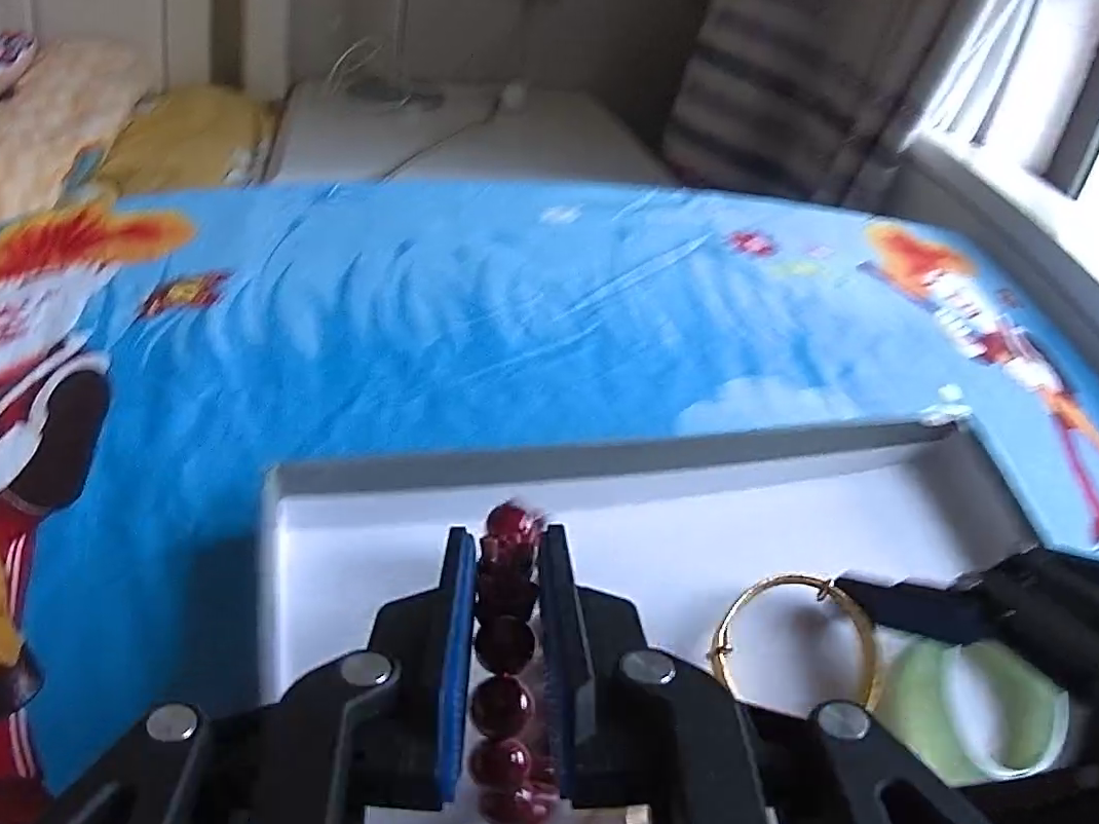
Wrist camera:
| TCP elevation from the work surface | 5.6 centimeters |
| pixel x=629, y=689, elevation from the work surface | 9.9 centimeters |
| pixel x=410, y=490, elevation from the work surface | 1.8 centimeters |
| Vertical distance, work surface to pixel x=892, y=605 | 2.8 centimeters |
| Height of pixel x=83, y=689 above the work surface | 0.0 centimeters |
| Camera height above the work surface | 17.2 centimeters |
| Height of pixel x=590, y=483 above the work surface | 1.5 centimeters |
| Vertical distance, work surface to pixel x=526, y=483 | 1.7 centimeters |
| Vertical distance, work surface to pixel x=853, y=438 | 2.3 centimeters |
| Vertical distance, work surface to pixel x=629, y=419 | 0.0 centimeters |
